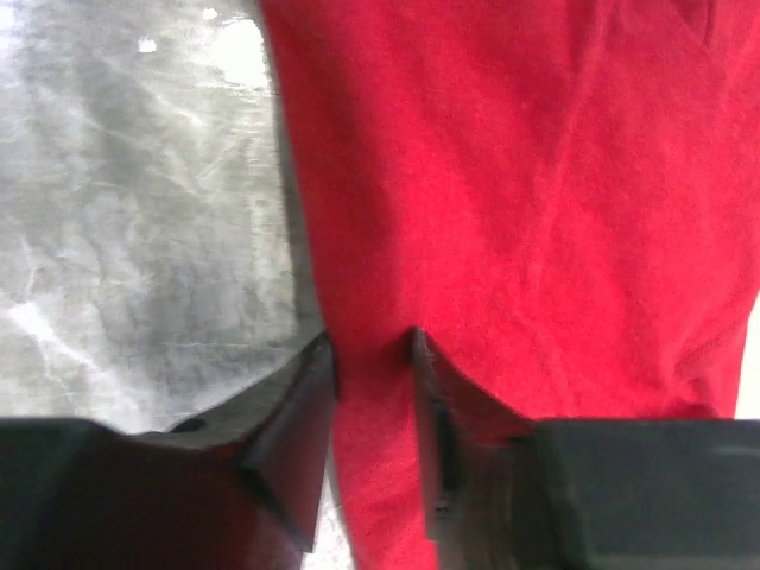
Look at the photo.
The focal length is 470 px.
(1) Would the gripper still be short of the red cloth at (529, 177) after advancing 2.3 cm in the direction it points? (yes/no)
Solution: Yes
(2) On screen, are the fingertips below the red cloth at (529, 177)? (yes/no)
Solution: Yes
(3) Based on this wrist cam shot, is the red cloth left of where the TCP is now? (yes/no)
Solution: No
